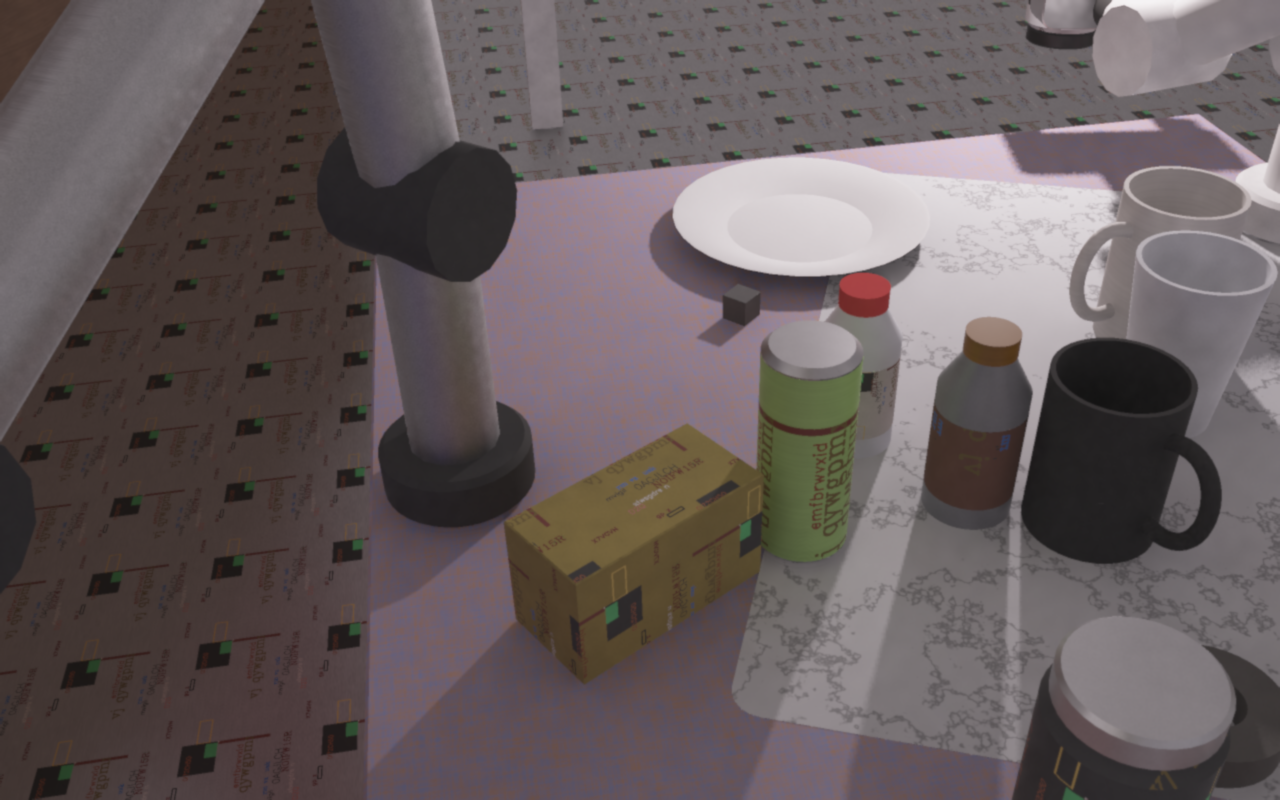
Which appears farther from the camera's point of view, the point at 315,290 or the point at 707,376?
the point at 315,290

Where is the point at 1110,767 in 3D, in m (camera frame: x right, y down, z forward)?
(0.160, 0.125, 0.411)

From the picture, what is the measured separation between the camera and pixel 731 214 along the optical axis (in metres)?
1.021

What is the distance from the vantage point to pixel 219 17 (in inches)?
17.41

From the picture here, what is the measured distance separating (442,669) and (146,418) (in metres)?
1.989

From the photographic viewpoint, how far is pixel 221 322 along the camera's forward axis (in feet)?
8.842

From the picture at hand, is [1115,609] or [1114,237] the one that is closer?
[1115,609]

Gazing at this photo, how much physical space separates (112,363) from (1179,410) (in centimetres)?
240.6

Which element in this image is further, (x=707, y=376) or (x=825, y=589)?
(x=707, y=376)

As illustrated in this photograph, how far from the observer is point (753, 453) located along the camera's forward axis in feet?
2.514

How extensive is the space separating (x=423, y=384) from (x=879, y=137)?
291.9cm

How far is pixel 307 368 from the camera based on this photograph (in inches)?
99.85

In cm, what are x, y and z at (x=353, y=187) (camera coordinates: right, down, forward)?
(-14.6, -10.8, 61.4)

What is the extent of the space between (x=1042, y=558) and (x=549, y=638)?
0.282m

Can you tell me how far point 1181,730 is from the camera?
1.317 ft

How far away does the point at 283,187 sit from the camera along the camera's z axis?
3.244 meters

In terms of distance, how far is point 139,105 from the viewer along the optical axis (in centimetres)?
41.7
